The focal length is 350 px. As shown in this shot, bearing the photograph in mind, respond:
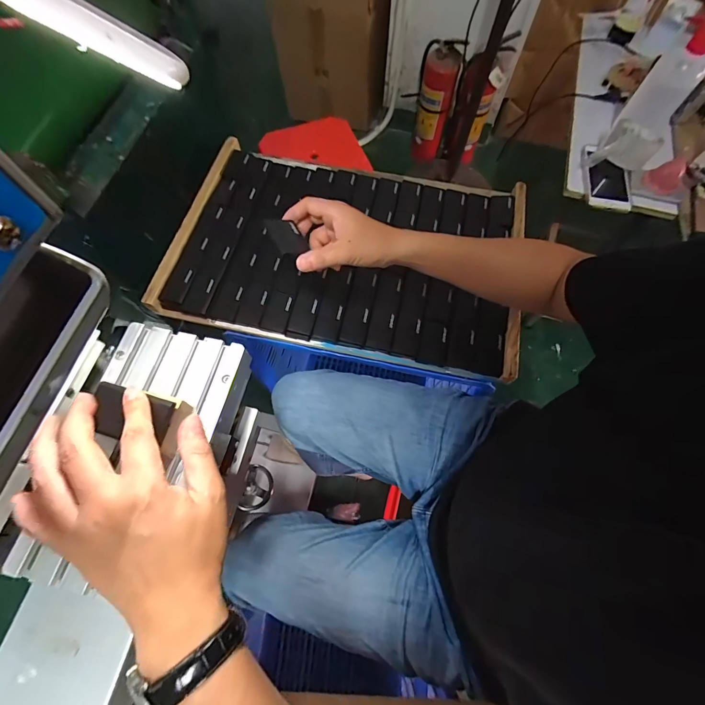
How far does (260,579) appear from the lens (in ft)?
1.573

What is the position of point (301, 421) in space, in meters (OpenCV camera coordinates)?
(-0.075, 0.101, 0.516)

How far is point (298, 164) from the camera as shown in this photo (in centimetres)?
69.8

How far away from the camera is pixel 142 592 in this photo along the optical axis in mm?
235

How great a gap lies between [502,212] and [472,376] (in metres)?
0.323

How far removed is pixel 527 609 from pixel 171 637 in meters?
0.382

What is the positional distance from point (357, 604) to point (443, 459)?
0.225 metres

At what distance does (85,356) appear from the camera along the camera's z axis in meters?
0.338

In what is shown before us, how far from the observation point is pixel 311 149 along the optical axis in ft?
3.341

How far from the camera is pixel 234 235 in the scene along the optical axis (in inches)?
24.66

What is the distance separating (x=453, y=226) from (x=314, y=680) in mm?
1212

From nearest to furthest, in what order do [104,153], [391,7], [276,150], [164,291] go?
[164,291] < [104,153] < [276,150] < [391,7]

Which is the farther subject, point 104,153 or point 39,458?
point 104,153

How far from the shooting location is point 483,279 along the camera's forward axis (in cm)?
46.8

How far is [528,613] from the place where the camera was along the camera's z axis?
402 mm

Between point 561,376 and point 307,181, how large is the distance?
1.108m

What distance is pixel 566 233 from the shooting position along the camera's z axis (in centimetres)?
134.4

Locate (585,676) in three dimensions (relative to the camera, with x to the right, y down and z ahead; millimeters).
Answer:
(235, 325, 351)

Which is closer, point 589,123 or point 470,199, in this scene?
point 470,199

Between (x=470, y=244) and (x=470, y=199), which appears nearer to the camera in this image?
(x=470, y=244)

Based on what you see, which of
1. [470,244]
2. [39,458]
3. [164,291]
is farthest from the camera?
[164,291]

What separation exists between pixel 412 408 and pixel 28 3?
1.641 feet

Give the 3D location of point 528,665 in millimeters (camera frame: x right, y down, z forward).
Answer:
(183, 327, 365)
